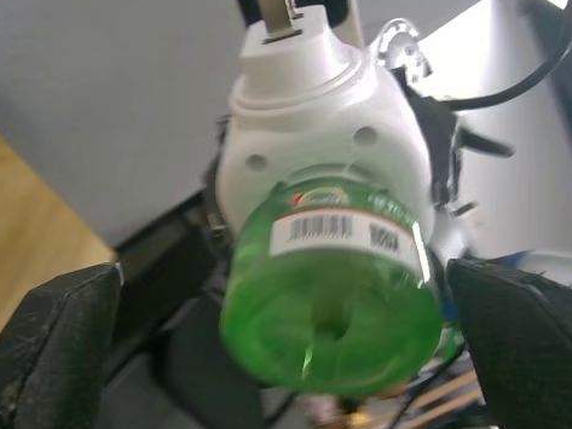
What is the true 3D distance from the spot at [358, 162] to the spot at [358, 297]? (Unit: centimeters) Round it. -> 4 centimeters.
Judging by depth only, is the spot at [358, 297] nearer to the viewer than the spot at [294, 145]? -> Yes.
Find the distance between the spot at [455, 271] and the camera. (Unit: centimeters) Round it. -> 10 centimeters.
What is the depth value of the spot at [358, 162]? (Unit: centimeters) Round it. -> 12 centimeters.
